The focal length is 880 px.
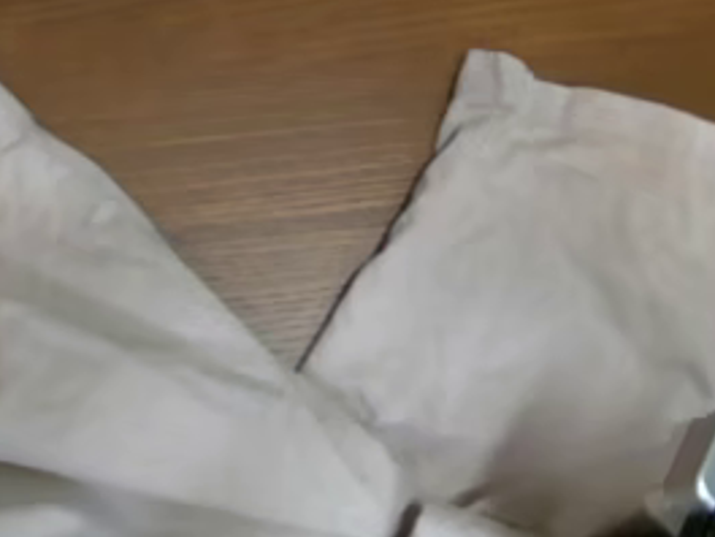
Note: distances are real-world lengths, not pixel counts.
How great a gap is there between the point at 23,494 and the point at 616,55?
0.390m

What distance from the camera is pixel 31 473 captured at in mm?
388

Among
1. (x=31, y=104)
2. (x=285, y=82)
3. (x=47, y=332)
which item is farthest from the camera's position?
(x=285, y=82)

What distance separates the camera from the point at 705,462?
0.277m

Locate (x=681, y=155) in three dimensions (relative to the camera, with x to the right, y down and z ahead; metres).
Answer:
(0.185, -0.064, 0.503)

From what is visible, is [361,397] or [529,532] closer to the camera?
[529,532]

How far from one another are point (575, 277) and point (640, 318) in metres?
0.043

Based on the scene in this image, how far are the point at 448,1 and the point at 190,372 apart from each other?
25.2 centimetres

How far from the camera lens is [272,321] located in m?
0.431

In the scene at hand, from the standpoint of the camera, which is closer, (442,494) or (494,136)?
(442,494)

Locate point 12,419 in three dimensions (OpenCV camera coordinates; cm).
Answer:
(-14.4, 6.3, 36.4)

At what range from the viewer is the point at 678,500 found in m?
0.274

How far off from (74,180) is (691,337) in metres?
0.333

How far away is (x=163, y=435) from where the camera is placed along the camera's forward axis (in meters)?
0.380

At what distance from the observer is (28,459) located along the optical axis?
1.218 ft

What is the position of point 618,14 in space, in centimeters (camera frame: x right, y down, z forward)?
(15.2, -14.7, 51.5)

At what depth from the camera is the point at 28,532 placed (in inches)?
15.11

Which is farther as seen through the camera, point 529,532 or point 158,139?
point 158,139

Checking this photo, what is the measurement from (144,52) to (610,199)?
260mm

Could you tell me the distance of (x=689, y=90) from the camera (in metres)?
0.514

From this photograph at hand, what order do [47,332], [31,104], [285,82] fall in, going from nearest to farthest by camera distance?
[47,332], [31,104], [285,82]

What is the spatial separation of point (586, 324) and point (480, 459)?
0.308 ft

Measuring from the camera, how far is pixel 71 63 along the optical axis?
43.7cm
